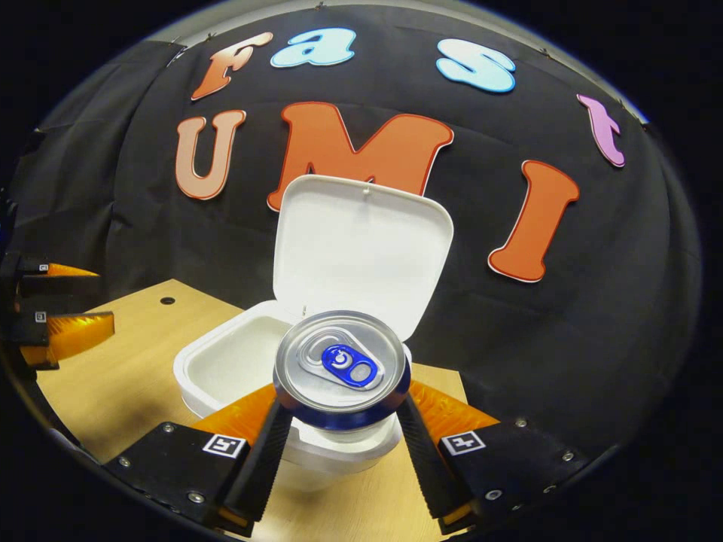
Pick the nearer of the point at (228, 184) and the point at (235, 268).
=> the point at (228, 184)
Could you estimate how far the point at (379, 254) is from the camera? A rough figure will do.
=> approximately 24 cm
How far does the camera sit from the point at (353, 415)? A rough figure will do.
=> approximately 8 cm
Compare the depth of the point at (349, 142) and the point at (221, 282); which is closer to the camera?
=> the point at (349, 142)
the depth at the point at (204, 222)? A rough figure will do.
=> approximately 58 cm
